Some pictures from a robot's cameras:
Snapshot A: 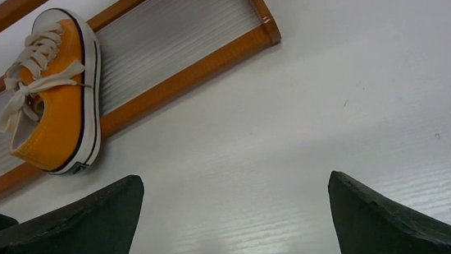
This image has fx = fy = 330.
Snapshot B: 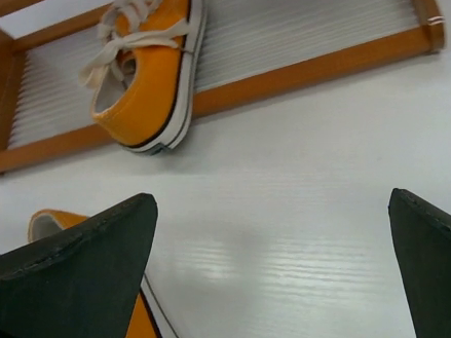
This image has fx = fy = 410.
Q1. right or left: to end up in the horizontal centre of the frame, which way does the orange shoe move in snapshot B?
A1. Right.

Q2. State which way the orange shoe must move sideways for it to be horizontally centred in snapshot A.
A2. Right.

